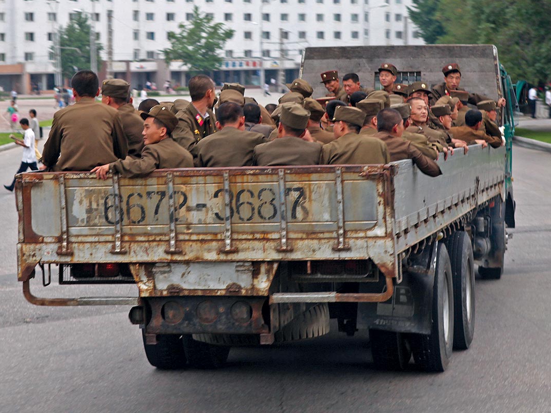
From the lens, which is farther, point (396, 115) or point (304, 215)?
point (396, 115)

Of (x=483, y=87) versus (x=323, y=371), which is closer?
(x=323, y=371)

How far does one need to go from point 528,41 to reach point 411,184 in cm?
6631

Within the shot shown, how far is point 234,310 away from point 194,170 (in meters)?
0.89

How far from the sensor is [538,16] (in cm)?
7175

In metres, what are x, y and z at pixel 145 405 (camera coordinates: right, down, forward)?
(-0.85, 1.29, 12.66)

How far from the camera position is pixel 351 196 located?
1140 centimetres

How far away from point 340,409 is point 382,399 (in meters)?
0.51

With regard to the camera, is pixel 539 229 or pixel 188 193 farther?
pixel 539 229

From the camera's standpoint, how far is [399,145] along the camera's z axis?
13531 mm

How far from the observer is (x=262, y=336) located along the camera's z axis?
11.8 meters

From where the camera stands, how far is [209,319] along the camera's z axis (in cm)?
1184

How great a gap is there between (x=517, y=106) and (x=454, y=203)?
11.4 meters

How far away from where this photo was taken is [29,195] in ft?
39.2

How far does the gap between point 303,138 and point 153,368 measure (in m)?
2.51

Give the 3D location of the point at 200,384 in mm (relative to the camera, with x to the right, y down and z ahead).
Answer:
(-535, 1266, 13828)

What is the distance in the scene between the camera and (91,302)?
11.9 meters

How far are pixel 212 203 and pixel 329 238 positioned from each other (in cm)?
75

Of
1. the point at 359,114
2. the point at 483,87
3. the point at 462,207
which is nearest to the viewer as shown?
the point at 359,114

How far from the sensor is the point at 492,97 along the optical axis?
2575 centimetres

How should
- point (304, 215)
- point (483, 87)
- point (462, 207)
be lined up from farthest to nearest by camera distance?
point (483, 87)
point (462, 207)
point (304, 215)

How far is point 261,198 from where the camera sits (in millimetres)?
11555

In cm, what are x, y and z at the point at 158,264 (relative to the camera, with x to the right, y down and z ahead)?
(-71, 35, 1187)
